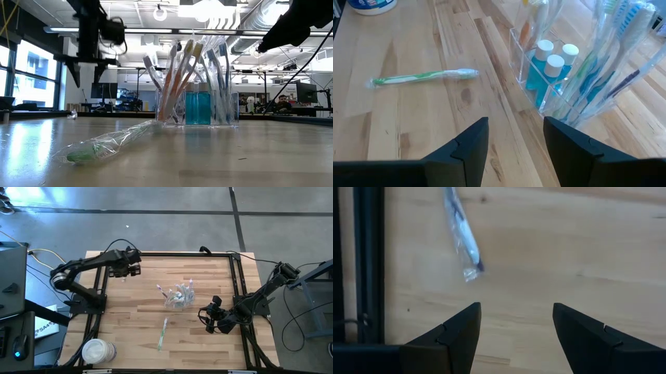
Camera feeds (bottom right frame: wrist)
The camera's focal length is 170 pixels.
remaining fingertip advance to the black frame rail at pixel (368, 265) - 9.4 cm
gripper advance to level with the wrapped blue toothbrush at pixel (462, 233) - 10.8 cm
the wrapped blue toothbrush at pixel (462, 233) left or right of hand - Left
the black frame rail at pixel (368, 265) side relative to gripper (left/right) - Left
